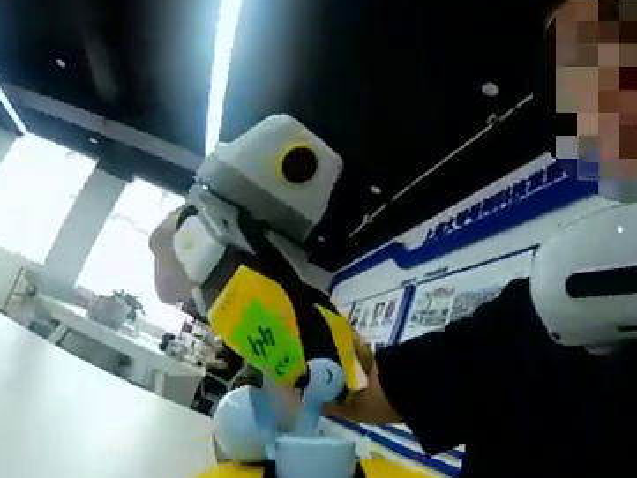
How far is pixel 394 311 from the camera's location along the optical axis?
9.523 ft

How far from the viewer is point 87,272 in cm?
420.5

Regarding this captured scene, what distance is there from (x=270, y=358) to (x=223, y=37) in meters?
2.371

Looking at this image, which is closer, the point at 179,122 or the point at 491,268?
the point at 491,268

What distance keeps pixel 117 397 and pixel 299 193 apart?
0.565 metres

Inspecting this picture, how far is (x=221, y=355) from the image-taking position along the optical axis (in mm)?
3366

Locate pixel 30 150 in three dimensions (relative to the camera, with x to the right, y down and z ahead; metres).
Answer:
(-4.355, -1.516, 4.336)

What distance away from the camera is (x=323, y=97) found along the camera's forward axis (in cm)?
262.0

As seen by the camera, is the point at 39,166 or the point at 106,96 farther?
the point at 39,166

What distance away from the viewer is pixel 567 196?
1591 millimetres

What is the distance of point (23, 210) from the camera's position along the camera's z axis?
406.8cm

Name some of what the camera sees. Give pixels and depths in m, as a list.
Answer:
- light-blue earbud case (316,468): 0.085 m

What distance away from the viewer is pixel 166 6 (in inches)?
81.78

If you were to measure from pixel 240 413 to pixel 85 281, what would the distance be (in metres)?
5.084

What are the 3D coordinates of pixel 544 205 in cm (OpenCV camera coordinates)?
(121.5, -21.4, 174.3)

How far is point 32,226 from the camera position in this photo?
4.065 meters

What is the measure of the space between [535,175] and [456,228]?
2.542 feet

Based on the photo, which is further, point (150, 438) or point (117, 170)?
point (117, 170)
